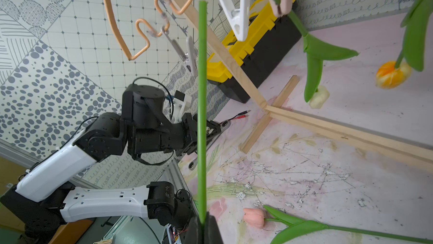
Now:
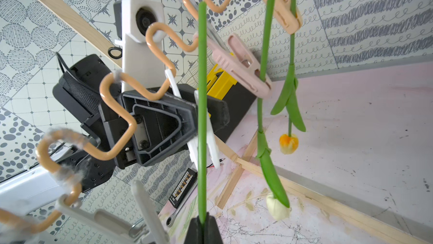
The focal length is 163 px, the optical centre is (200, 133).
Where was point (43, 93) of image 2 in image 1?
[75, 28]
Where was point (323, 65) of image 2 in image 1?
[379, 6]
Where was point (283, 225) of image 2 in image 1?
[312, 164]
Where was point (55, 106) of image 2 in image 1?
[87, 43]
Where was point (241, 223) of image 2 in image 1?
[266, 164]
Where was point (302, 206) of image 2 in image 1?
[335, 147]
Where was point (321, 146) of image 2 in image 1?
[364, 91]
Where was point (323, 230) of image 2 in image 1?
[356, 167]
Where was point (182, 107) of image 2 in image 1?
moved
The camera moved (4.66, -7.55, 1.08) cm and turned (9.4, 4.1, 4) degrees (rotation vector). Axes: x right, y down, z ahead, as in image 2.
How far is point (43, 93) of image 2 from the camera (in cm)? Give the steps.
Same point in image 1: (75, 28)
Lens distortion: small, but non-square pixels can throw off triangulation
Estimated depth ≈ 50.9 cm
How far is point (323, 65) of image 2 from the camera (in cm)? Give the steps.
Same point in image 1: (379, 6)
Lens distortion: small, but non-square pixels can throw off triangulation
Estimated depth ≈ 51.9 cm
